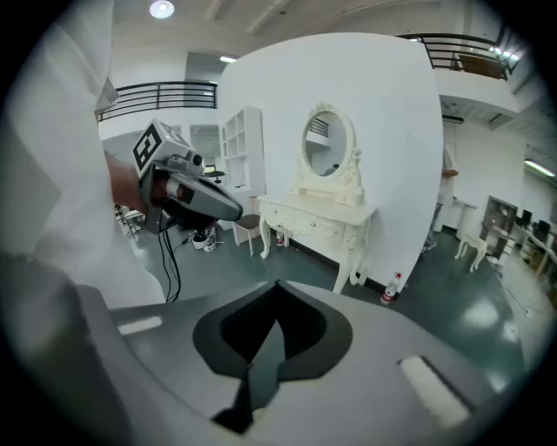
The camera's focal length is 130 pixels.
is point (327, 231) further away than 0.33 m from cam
Yes.
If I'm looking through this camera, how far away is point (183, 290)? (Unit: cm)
Approximately 122.4 cm.
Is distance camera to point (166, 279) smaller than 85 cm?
No.
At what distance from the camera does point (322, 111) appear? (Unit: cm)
Close to 97.1 cm.
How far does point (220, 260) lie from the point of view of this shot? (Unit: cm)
It's roughly 171.5 cm from the lens.
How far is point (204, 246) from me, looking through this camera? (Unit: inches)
The depth is 76.6 in.
